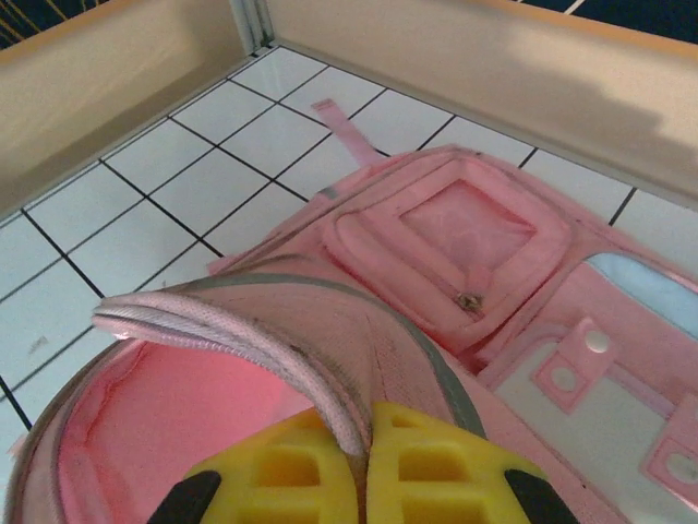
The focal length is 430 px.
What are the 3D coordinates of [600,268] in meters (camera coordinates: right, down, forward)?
(0.189, 0.001, 0.322)

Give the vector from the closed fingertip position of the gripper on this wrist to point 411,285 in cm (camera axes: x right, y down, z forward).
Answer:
(4.6, -2.0, 23.6)

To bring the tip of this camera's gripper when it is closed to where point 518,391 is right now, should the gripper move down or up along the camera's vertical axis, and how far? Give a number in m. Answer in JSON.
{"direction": "down", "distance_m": 0.047}

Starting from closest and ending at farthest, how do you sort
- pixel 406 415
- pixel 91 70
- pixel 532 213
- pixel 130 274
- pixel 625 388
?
pixel 406 415 → pixel 625 388 → pixel 532 213 → pixel 130 274 → pixel 91 70

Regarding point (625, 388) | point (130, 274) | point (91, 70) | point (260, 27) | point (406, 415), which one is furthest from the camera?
point (260, 27)

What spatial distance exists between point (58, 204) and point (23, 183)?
3.13 inches

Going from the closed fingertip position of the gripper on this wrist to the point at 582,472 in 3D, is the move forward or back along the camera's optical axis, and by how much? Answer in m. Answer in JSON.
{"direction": "forward", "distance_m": 0.157}

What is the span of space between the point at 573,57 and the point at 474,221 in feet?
0.64

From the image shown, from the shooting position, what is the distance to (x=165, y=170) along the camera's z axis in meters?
0.49

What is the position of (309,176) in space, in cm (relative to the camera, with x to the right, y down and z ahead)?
(-4.2, -9.6, 46.1)

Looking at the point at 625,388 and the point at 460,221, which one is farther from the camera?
the point at 460,221

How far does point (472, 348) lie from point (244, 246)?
0.757 ft

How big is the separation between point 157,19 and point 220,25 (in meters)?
0.10

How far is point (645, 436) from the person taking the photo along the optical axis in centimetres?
26.2

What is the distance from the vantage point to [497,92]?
1.554 ft

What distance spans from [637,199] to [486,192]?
0.490 feet

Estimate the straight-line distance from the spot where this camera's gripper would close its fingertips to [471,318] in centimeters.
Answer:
23.5

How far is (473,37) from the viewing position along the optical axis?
0.45 meters

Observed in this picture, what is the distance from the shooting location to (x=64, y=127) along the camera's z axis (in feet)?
1.78

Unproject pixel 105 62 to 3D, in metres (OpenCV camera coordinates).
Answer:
(-0.311, -0.260, 0.544)

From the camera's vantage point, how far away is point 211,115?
0.55 m

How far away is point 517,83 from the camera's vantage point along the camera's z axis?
0.45 m

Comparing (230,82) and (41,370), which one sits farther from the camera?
(230,82)

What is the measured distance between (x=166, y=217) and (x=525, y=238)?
0.35m

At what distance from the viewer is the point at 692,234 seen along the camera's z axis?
1.210 ft

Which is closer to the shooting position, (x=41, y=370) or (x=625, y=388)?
(x=625, y=388)

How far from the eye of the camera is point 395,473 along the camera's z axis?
63 mm
